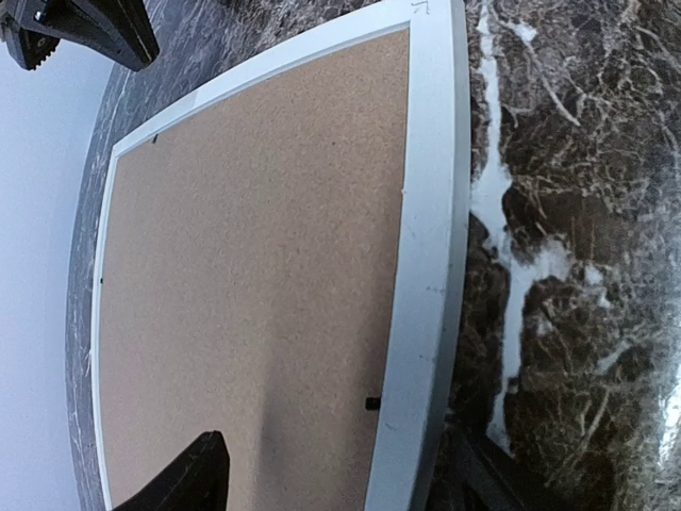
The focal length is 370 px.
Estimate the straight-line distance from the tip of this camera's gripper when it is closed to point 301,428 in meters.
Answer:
0.03

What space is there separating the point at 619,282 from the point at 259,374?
0.13 m

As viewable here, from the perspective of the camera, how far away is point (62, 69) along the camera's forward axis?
433 millimetres

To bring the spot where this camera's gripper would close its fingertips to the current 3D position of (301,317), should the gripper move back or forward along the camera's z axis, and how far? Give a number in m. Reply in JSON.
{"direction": "forward", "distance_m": 0.035}

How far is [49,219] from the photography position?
46.5 cm

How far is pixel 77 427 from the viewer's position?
43.0 centimetres

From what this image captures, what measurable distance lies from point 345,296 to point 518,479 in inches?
2.91

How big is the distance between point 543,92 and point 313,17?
0.404 ft

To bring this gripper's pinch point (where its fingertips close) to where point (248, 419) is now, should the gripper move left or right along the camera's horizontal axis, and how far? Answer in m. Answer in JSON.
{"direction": "left", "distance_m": 0.038}

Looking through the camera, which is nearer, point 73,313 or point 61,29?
point 61,29

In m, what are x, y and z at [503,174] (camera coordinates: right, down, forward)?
(0.050, -0.024, 0.095)

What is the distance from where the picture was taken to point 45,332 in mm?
474

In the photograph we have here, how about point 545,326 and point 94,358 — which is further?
point 94,358

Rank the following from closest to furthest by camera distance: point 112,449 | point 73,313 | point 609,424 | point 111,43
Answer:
1. point 609,424
2. point 111,43
3. point 112,449
4. point 73,313

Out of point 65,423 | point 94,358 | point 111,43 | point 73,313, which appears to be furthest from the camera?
point 65,423

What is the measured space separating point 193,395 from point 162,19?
40.4cm

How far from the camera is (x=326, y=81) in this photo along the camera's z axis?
13.2 cm

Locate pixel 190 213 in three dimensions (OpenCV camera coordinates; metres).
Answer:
(-0.076, -0.023, 0.187)

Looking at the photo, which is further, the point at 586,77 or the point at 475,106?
the point at 475,106

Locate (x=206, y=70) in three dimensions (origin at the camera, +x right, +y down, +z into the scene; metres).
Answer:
(-0.087, -0.130, 0.223)

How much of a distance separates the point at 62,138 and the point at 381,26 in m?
0.58

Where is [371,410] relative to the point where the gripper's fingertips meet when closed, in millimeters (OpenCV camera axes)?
(10, -7, 12)

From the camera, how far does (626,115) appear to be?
0.235ft

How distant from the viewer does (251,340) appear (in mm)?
143

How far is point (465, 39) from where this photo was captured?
4.07 inches

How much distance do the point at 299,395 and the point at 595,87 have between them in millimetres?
138

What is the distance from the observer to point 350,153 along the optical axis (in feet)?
0.40
